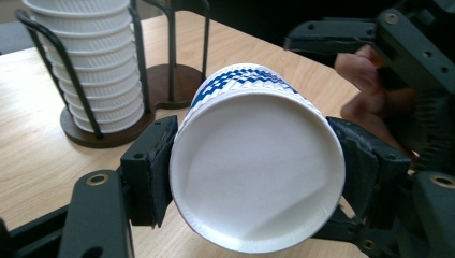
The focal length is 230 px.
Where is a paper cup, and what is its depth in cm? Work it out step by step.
Position in the image: (257, 166)
Edges: (190, 111), (320, 227)
Size in the image = √((320 − 190)² + (227 − 111)²) = 174 px
Physical size ≈ 6.3 cm
Depth = focal length × physical size ÷ size in the image = 230 × 6.3 ÷ 174 = 8.3 cm
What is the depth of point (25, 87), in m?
0.318
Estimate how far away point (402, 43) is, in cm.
10.5
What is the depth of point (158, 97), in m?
0.320
